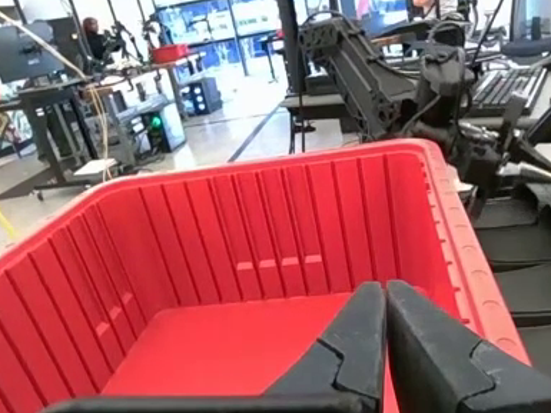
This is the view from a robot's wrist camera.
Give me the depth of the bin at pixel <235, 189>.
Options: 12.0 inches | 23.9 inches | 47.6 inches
23.9 inches
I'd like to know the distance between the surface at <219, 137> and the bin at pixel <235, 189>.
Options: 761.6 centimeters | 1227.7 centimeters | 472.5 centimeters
472.5 centimeters
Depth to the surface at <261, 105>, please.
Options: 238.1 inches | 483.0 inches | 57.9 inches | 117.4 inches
238.1 inches
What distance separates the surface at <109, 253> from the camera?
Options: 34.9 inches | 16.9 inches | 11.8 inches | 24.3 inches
24.3 inches
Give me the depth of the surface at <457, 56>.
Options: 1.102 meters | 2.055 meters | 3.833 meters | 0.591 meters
0.591 meters
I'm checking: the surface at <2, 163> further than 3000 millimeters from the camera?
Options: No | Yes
Yes
